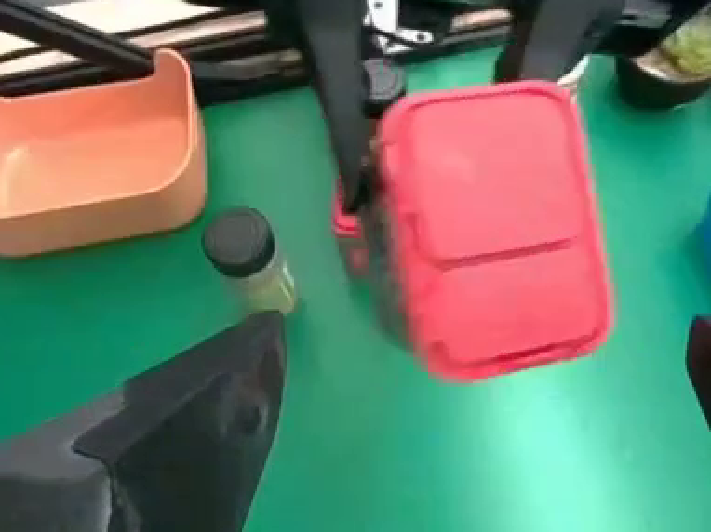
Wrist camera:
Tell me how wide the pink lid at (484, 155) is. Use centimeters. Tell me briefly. roughly 4.6 cm
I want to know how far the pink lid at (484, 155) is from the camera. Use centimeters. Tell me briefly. Close to 13.6 cm.
